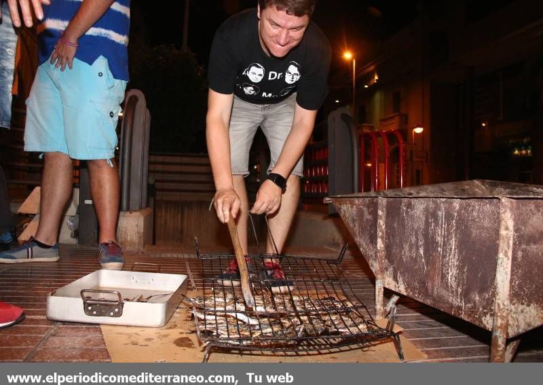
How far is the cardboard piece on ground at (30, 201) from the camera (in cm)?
450.0
